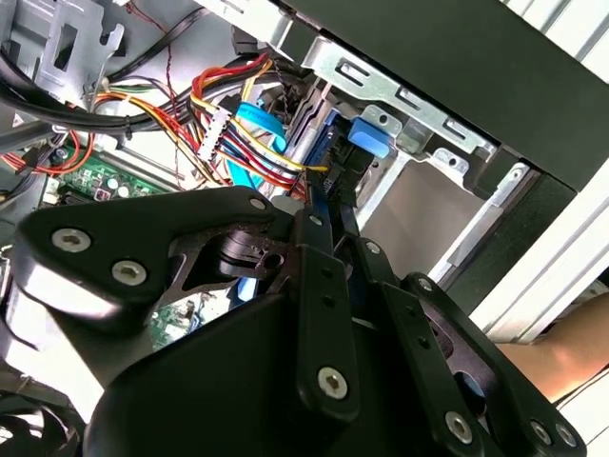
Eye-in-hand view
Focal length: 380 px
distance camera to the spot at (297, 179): 171 millimetres
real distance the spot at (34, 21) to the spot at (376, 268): 301 millimetres
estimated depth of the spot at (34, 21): 263 millimetres
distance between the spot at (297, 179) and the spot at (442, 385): 115 millimetres
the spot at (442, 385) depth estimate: 74 millimetres
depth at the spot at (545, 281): 395 millimetres
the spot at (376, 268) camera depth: 116 millimetres
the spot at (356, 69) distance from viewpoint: 136 millimetres
